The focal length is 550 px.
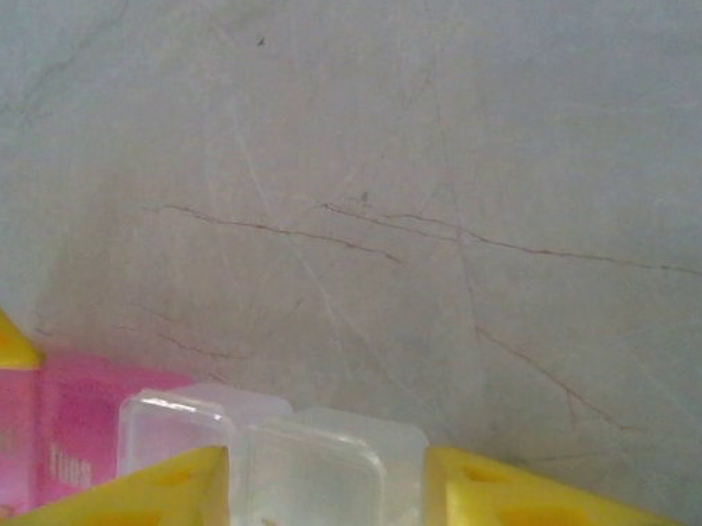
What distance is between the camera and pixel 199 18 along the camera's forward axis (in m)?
0.13

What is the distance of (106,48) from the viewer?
0.15m

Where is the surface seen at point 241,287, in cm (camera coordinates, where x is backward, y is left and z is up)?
(-12.3, 2.5, -0.6)

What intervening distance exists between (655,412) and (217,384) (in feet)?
0.28

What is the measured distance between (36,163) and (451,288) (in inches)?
5.34

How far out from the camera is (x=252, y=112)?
12.4cm

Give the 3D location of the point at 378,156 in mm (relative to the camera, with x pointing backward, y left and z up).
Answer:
(-108, -5, 21)

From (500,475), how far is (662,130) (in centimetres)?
5.7

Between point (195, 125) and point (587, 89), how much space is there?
0.09m

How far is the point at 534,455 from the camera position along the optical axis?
9.2cm

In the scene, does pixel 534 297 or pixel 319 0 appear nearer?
pixel 534 297

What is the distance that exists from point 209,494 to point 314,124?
0.246 feet

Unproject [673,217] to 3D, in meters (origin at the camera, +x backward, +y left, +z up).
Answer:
(-0.085, -0.048, 0.007)

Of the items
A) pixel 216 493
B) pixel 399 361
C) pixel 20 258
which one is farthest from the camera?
pixel 20 258

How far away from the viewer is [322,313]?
4.43 inches

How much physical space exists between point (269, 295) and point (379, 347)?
0.03 meters

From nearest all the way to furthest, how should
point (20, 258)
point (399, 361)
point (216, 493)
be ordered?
point (216, 493)
point (399, 361)
point (20, 258)

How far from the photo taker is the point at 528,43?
9.6 cm

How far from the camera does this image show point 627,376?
3.40 inches

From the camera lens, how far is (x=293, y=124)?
11.8cm

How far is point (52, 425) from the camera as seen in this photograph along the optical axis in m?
0.12

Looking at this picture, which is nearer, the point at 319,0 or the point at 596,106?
the point at 596,106

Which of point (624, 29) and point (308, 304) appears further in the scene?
point (308, 304)
